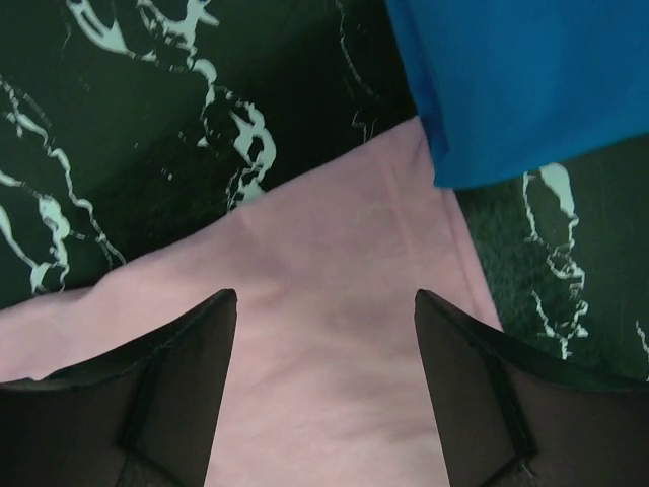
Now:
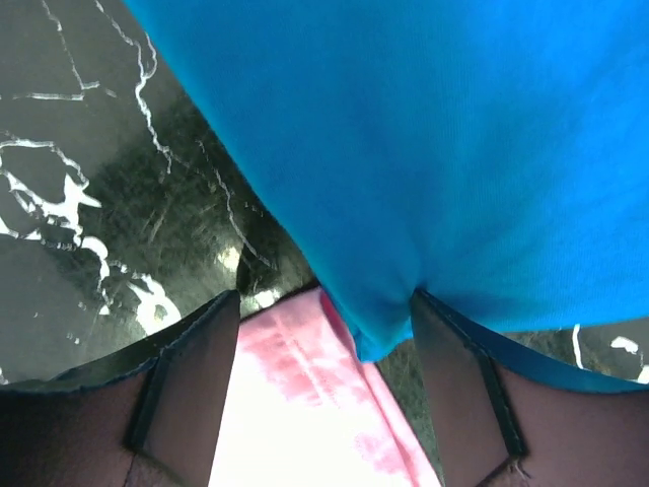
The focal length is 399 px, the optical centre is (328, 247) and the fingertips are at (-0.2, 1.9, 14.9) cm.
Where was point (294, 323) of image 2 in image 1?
[389, 156]
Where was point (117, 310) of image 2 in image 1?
[214, 142]
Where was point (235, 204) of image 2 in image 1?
[348, 25]
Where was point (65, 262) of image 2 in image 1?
[174, 86]
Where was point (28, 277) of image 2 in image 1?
[136, 102]
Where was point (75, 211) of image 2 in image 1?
[193, 30]
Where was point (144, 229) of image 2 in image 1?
[255, 51]
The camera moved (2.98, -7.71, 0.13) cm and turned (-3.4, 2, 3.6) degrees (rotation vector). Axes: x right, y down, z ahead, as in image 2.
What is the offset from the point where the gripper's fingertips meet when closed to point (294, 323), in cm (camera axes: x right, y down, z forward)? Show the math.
In image 1: (389, 156)
Lens distortion: small
With the camera's turn undone = (389, 156) rotated by (3.4, -2, -3.6) degrees = (369, 128)
Parallax in y = 128 - 323 = -195 px
Pixels from centre = 128 - 247 = -119 px
Depth = (focal length · move down - pixels from centre · move ahead) / parallax = (399 · (-7.71) - (-119) · 0.13) / (-195) = (-3076.29 - (-15.47)) / (-195) = -3060.82 / (-195) = 15.7 cm
Right of the camera = (x - centre x) · depth / focal length = (294 - 328) · 15.7 / 399 = -1.3 cm
Down from the camera = (y - centre y) · depth / focal length = (323 - 247) · 15.7 / 399 = 3.0 cm
From the fingertips = (right, down, depth) - fingertips = (-1.3, 3.0, 15.7) - (-0.2, 1.9, 14.9) = (-1.1, 1.1, 0.8) cm
Between the fingers? maybe
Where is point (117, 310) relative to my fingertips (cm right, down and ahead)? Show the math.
In image 1: (214, 142)
Lens distortion: small
With the camera's turn undone = (214, 142) rotated by (3.4, -2, -3.6) degrees = (189, 123)
Parallax in y = 123 - 310 = -187 px
Pixels from centre = 123 - 247 = -124 px
Depth = (focal length · move down - pixels from centre · move ahead) / parallax = (399 · (-7.71) - (-124) · 0.13) / (-187) = (-3076.29 - (-16.12)) / (-187) = -3060.17 / (-187) = 16.4 cm
Right of the camera = (x - centre x) · depth / focal length = (117 - 328) · 16.4 / 399 = -8.7 cm
Down from the camera = (y - centre y) · depth / focal length = (310 - 247) · 16.4 / 399 = 2.6 cm
From the fingertips = (right, down, depth) - fingertips = (-8.7, 2.6, 16.4) - (-0.2, 1.9, 14.9) = (-8.5, 0.7, 1.5) cm
Between the fingers? no
